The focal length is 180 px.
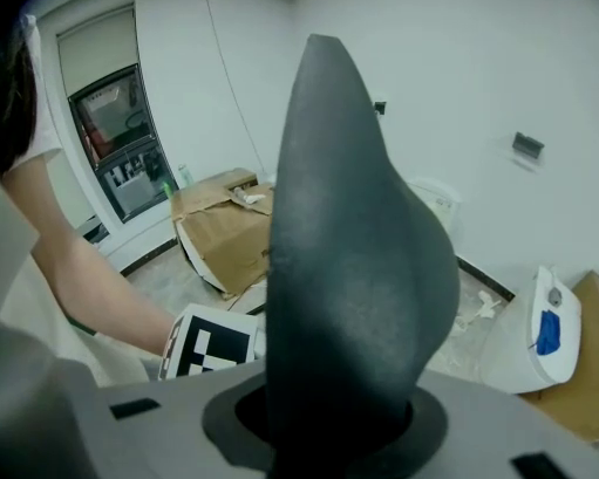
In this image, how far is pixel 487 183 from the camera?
75.6cm

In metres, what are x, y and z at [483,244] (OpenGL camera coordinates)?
(1.329, 0.013, -0.889)

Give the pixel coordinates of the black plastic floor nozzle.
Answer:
(347, 267)

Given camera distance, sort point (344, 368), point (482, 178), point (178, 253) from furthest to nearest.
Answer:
1. point (178, 253)
2. point (482, 178)
3. point (344, 368)

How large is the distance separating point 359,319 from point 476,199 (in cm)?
144.7

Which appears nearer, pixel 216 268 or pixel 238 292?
pixel 216 268

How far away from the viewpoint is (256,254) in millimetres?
1178

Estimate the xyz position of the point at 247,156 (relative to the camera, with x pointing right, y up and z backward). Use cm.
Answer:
(-58.3, 92.1, -192.0)

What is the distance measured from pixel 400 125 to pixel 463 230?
0.936 metres

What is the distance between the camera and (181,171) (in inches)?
56.45

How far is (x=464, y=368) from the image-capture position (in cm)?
56.7

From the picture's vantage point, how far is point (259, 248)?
1177 millimetres

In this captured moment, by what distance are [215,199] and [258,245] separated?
383 mm

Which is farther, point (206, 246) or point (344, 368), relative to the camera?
point (206, 246)

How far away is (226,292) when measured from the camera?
3.731 ft

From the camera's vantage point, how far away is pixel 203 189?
3.716 feet

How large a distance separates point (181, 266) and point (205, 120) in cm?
139.5

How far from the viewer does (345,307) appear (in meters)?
0.057
